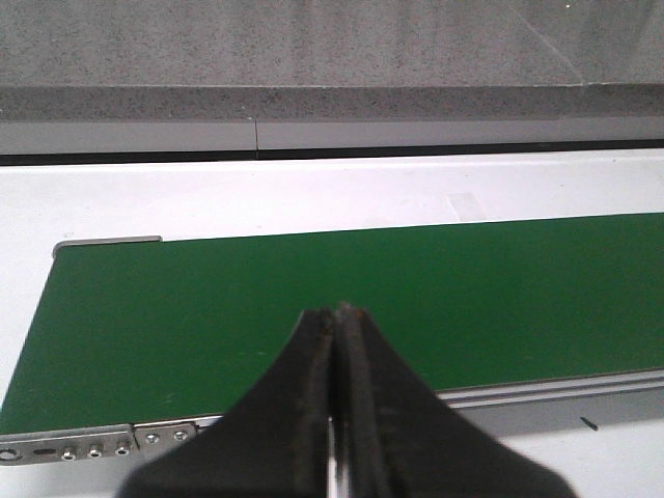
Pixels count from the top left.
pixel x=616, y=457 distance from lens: 359 mm
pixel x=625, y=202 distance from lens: 580 mm
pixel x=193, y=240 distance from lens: 401 mm
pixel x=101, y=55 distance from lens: 563 mm
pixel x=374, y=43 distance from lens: 637 mm
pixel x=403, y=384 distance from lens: 80 mm
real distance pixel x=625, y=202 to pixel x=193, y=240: 477 mm
